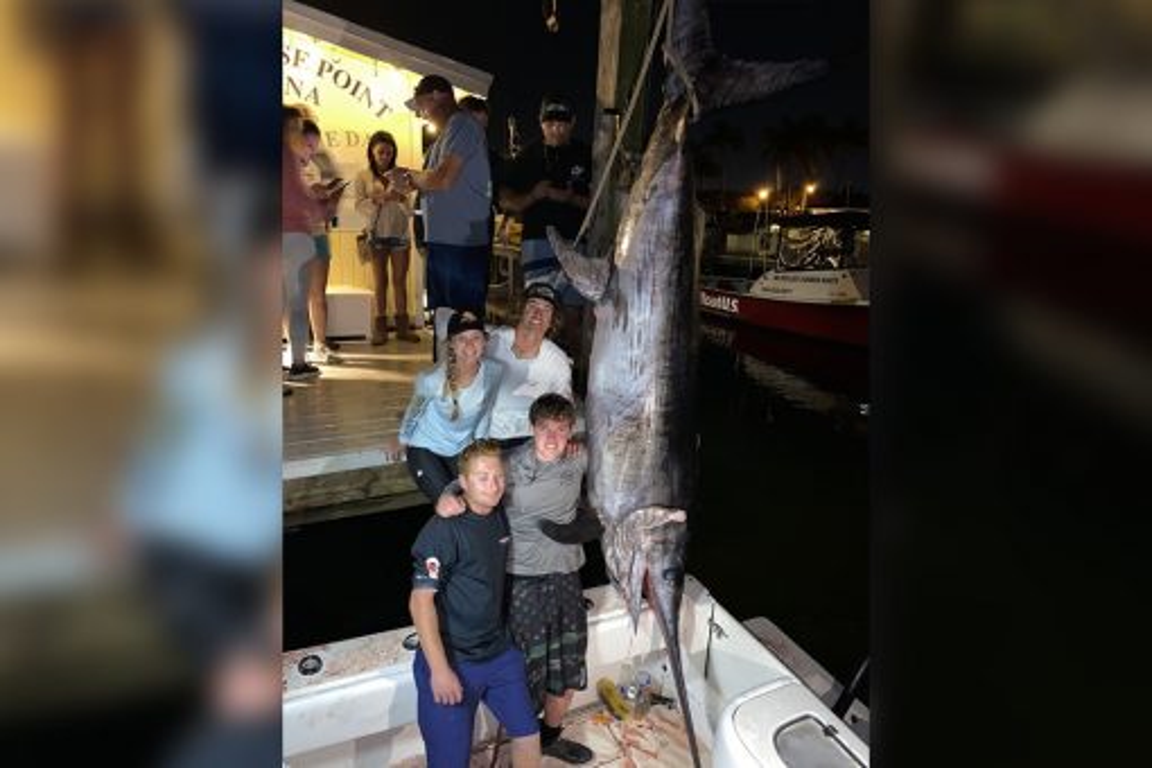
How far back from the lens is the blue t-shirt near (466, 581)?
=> around 438.6 cm
